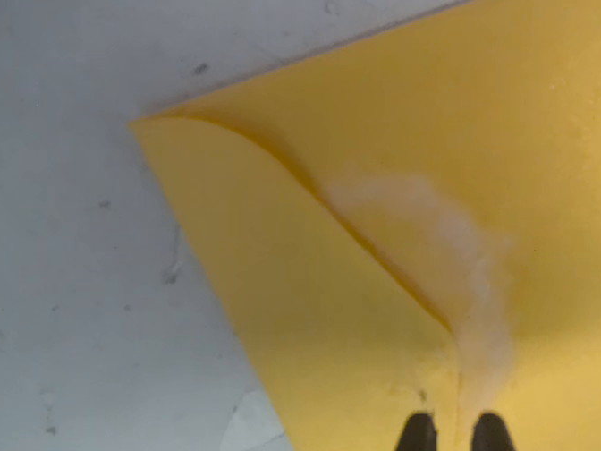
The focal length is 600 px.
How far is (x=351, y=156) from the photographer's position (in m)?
0.101

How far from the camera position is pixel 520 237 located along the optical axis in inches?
3.97

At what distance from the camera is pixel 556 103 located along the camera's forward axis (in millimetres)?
89

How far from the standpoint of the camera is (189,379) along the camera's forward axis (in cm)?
12.9

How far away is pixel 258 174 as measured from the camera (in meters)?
0.105

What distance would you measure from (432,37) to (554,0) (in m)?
0.020

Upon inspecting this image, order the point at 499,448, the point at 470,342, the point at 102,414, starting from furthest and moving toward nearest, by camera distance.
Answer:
the point at 102,414 > the point at 470,342 > the point at 499,448

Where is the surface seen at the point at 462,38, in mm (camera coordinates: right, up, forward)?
(25, 27, 88)

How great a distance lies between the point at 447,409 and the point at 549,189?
4.6cm

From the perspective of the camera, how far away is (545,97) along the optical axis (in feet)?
0.292

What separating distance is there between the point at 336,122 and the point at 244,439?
0.215 ft

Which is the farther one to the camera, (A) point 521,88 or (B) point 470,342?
(B) point 470,342

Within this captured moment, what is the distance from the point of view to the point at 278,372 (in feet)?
0.406

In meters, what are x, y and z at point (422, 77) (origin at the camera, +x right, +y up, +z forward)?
(0.019, 0.022, 0.092)

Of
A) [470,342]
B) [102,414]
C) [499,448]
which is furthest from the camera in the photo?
[102,414]

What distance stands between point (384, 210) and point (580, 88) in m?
0.038

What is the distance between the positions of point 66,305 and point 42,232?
0.014 metres

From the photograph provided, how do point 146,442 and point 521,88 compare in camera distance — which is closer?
point 521,88

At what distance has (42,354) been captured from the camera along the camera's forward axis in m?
0.132

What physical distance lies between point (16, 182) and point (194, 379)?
4.5cm

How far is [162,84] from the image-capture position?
0.103 m

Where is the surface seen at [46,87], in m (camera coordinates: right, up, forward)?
(-0.038, 0.021, 0.107)

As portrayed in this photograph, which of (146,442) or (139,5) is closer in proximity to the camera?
(139,5)
